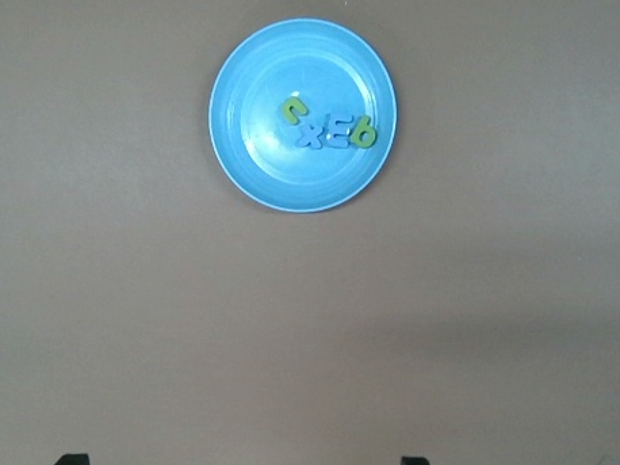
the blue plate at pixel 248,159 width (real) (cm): 20.1
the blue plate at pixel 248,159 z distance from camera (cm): 58.1
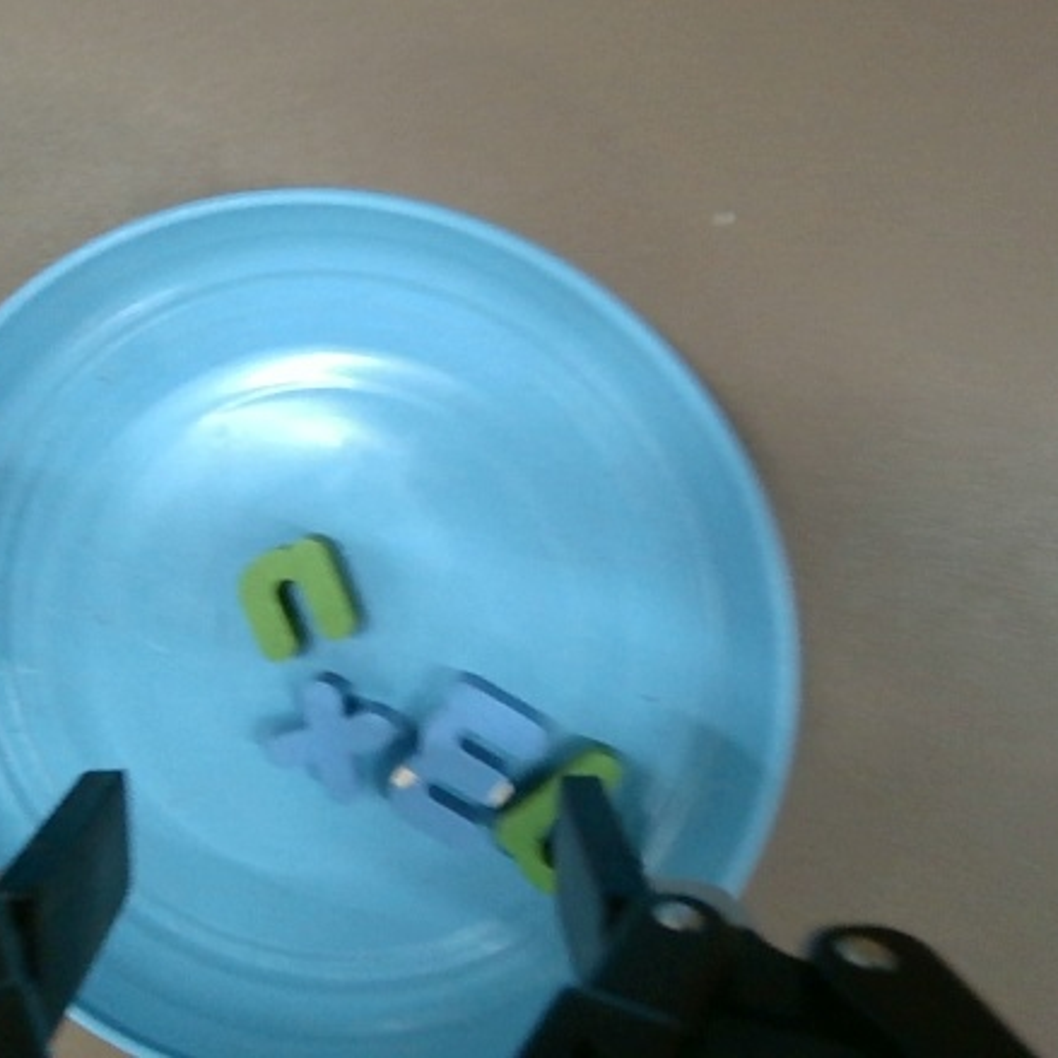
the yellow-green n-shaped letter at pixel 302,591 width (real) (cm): 2.5
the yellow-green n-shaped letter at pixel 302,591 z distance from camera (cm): 21.4
